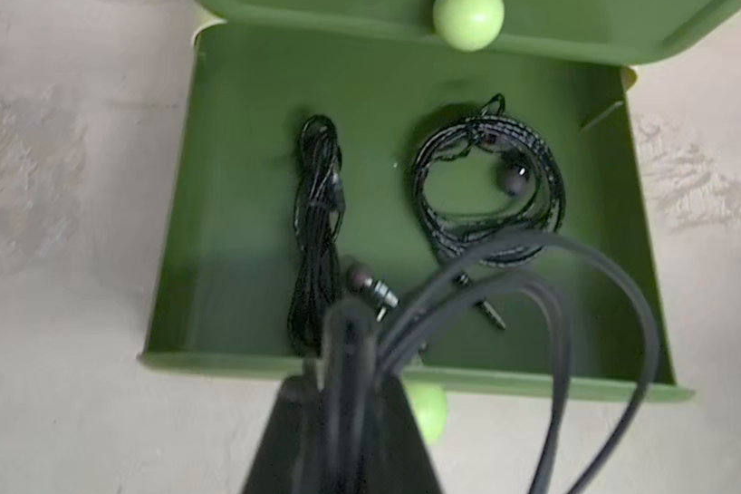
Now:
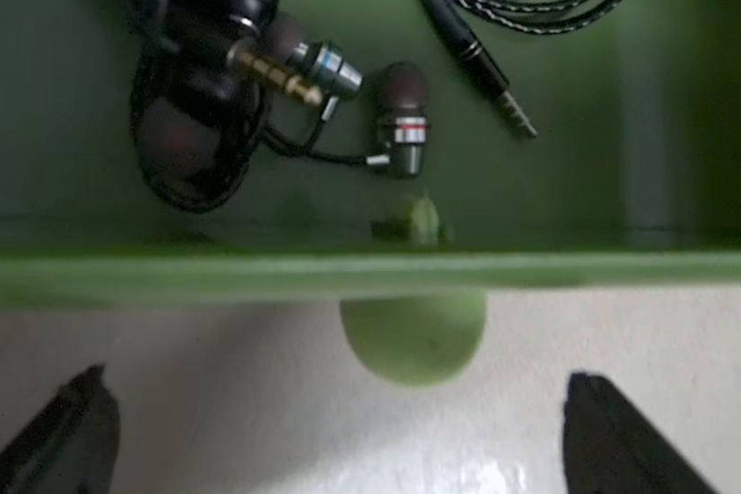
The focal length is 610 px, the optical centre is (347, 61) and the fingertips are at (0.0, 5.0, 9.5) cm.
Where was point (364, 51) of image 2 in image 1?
[399, 282]
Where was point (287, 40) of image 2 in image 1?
[361, 277]
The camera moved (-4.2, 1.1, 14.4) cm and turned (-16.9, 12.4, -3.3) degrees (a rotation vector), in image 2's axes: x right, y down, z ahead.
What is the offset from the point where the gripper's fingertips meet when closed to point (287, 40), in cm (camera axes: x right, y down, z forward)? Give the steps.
Match in image 1: (361, 277)
Lens distortion: small
Without the rotation = (361, 277) rotated by (16.9, -12.4, 3.3) degrees = (223, 87)
Shift in x = 223 − 287 = -64 px
Pixels from centre = 223 − 347 = -124 px
Depth = (focal length × move right − pixels from centre × move ahead) ÷ shift = (610 × (-4.2) − (-124) × 14.4) ÷ (-64) = (-2562 − (-1785.6)) ÷ (-64) = -776.4 ÷ (-64) = 12.1 cm
Right of the camera = (x − centre x) × depth ÷ focal length = (287 − 347) × 12.1 ÷ 610 = -1.2 cm
Down from the camera = (y − centre y) × depth ÷ focal length = (40 − 61) × 12.1 ÷ 610 = -0.4 cm
From the fingertips = (right, down, depth) − fingertips = (-1.2, -0.4, 12.1) − (0.0, 5.0, 9.5) = (-1.2, -5.4, 2.6) cm
Between the fingers? no
